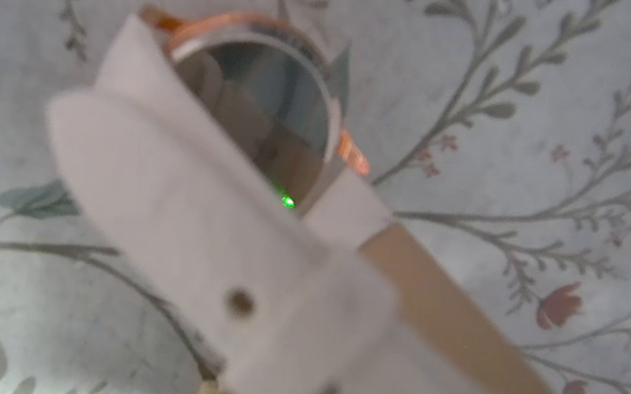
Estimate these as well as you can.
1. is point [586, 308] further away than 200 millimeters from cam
nope
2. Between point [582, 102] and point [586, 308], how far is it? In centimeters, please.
~4.8 centimeters
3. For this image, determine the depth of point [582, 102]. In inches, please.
~3.4 inches
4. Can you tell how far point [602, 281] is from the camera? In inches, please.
~4.2 inches
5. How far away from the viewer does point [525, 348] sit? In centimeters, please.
~11.0 centimeters
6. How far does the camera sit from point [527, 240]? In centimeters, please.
~9.6 centimeters
